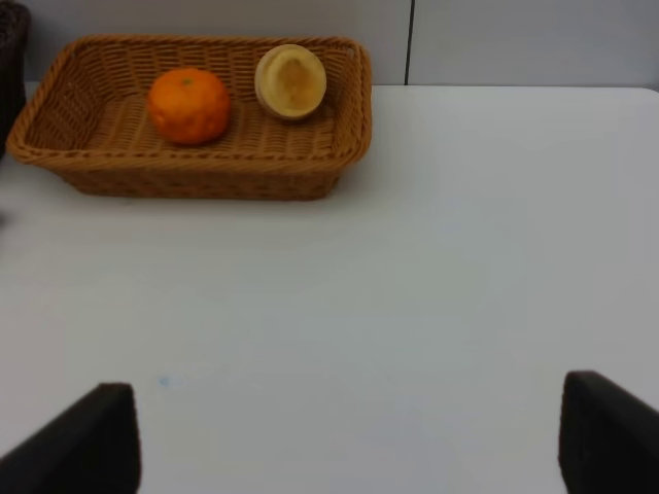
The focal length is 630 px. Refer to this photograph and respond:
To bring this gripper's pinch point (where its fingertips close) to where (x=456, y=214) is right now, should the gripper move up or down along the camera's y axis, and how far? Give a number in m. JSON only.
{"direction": "up", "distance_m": 0.062}

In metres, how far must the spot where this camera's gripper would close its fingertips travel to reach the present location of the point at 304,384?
0.340

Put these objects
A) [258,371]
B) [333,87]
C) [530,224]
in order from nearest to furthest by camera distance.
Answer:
[258,371]
[530,224]
[333,87]

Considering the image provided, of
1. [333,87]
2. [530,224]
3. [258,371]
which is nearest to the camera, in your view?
[258,371]

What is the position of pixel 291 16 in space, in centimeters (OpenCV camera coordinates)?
(-4.4, -25.4, 68.9)

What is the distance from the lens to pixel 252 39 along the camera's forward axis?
0.675 metres

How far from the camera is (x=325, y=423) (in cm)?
43.1

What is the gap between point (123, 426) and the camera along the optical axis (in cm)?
11.2

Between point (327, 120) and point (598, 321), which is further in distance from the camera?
point (327, 120)

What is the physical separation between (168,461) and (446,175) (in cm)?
37.4

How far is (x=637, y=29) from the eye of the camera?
700 millimetres

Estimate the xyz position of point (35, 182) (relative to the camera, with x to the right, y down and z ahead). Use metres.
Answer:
(-0.284, -0.064, 0.608)

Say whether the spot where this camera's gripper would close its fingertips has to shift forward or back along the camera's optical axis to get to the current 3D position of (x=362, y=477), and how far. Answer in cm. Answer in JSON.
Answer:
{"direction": "forward", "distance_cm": 28.4}

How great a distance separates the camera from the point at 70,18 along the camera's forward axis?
27.14 inches

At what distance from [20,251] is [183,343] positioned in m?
0.183

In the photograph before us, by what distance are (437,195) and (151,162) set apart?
0.867 feet

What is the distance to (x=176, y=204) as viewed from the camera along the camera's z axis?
59.0 centimetres

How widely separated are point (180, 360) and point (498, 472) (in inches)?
9.27

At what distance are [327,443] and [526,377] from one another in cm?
15.4

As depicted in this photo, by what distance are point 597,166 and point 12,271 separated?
55.5cm

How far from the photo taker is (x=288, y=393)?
17.59 inches

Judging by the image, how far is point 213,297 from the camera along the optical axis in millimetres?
510

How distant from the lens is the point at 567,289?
52.2cm

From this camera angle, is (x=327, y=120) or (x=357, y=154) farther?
(x=327, y=120)

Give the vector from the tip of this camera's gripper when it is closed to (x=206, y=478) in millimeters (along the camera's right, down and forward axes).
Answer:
(-82, 116, 282)

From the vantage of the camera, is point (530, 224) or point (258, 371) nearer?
point (258, 371)

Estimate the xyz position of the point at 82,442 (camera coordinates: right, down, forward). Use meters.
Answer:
(-0.038, 0.029, 0.096)
